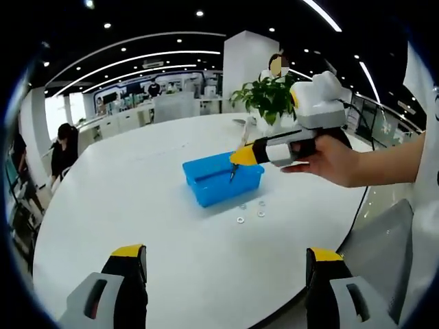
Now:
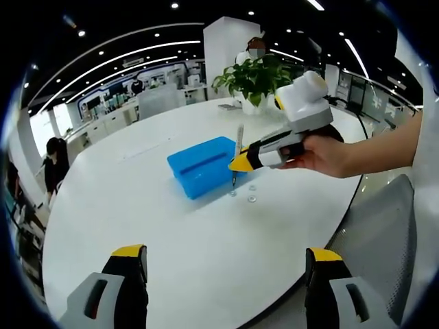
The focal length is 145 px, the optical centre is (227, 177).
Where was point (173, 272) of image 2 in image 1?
[176, 275]
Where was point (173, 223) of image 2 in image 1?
[181, 228]
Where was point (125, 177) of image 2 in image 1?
[135, 177]
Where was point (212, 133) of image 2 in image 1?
[225, 147]
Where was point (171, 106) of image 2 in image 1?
[185, 114]
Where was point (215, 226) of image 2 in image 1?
[222, 236]
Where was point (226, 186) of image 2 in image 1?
[237, 198]
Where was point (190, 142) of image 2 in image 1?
[203, 152]
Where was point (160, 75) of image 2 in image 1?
[177, 82]
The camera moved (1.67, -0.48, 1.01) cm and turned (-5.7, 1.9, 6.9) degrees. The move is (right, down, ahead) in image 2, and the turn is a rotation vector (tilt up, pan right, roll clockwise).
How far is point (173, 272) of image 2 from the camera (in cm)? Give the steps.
Match in image 1: (176, 275)
Lens distortion: too large to triangulate
Depth by eye: about 18.0 cm
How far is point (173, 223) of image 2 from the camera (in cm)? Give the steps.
Match in image 1: (181, 228)
Lens distortion: too large to triangulate
Depth by eye: about 25.1 cm
